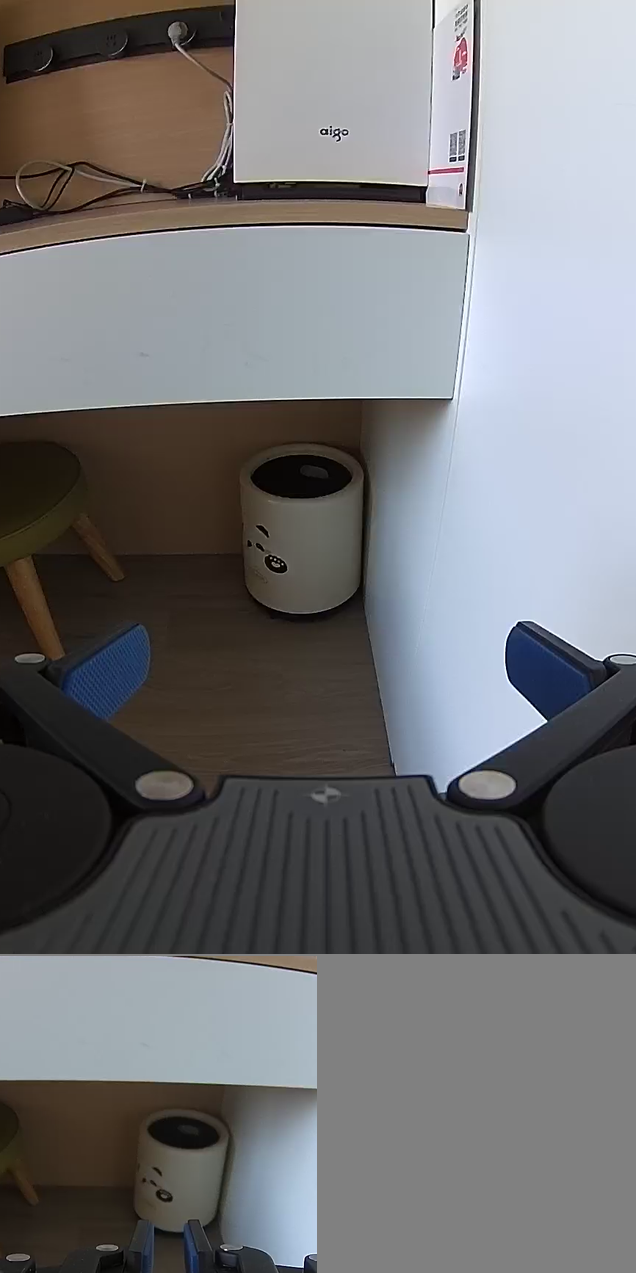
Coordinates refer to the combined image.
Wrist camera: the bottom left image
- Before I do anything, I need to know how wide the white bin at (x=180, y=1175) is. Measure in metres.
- About 0.261 m across.
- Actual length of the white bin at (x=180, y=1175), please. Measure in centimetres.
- around 38.4 cm
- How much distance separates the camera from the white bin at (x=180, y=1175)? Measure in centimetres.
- The white bin at (x=180, y=1175) sits about 113.0 cm away.
